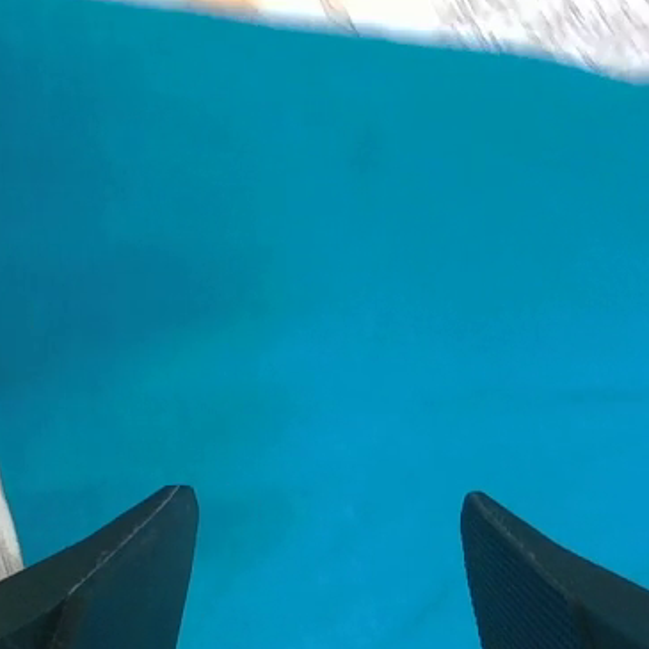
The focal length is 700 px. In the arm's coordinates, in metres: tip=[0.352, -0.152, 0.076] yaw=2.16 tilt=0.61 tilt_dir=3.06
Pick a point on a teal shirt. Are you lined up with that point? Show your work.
Teal shirt: at (340, 285)
Spot straight below the gripper: (238, 401)
Gap right in the image ≈ 0.032 m
Gap up in the image ≈ 0.032 m
Image right, in the arm's axes = (cos(yaw), sin(yaw)) = (cos(2.16), sin(2.16)) = (-0.556, 0.831)
Image up, in the arm's axes = (-sin(yaw), cos(yaw)) = (-0.831, -0.556)
Move = gap right · image right + gap up · image up = 0.032 · (-0.556, 0.831) + 0.032 · (-0.831, -0.556) = (-0.044, 0.009) m
New position = tip + move = (0.352, -0.152) + (-0.044, 0.009) = (0.308, -0.143) m
Distance to move = √((-0.044)² + 0.009²) = 0.045 m
Lined up (within 0.02 m)? 0.045 ≥ 0.02, so no
